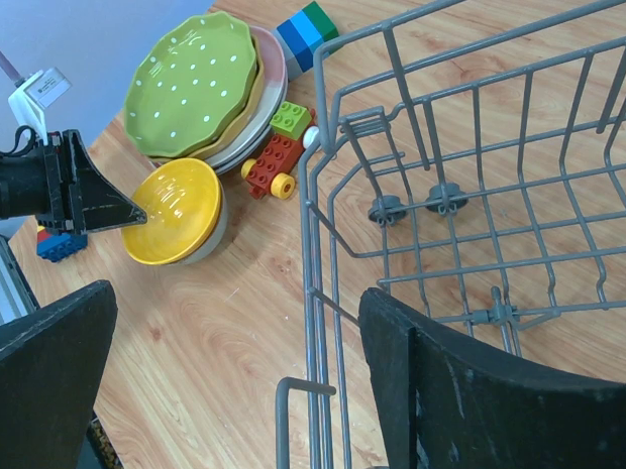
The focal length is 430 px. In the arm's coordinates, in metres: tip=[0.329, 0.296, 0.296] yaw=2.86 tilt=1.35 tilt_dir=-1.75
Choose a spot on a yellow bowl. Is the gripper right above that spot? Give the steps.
Yellow bowl: at (178, 196)
Going straight down, the gripper lands at: (382, 386)
Gap right in the picture ~ -0.183 m
Gap up in the picture ~ 0.200 m
Picture right, in the arm's axes = (cos(yaw), sin(yaw)) = (cos(2.86), sin(2.86)) = (-0.961, 0.278)
Picture up, in the arm's axes = (-sin(yaw), cos(yaw)) = (-0.278, -0.961)
Move = gap right * picture right + gap up * picture up = -0.183 * (-0.961, 0.278) + 0.200 * (-0.278, -0.961) = (0.120, -0.243) m
Target = tip + move = (0.329, 0.296) + (0.120, -0.243) = (0.449, 0.053) m
Length of the move = sqrt(0.120**2 + (-0.243)**2) = 0.271 m
Lined up (within 0.02 m)? 0.271 >= 0.02, so no
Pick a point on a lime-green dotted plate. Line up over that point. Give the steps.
Lime-green dotted plate: at (193, 78)
Going straight down, the gripper lands at: (382, 386)
Gap right in the picture ~ -0.168 m
Gap up in the picture ~ 0.359 m
Picture right, in the arm's axes = (cos(yaw), sin(yaw)) = (cos(2.86), sin(2.86)) = (-0.961, 0.278)
Picture up, in the arm's axes = (-sin(yaw), cos(yaw)) = (-0.278, -0.961)
Move = gap right * picture right + gap up * picture up = -0.168 * (-0.961, 0.278) + 0.359 * (-0.278, -0.961) = (0.062, -0.392) m
Target = tip + move = (0.329, 0.296) + (0.062, -0.392) = (0.391, -0.096) m
Length of the move = sqrt(0.062**2 + (-0.392)**2) = 0.397 m
Lined up before moving (within 0.02 m)? 0.397 >= 0.02, so no
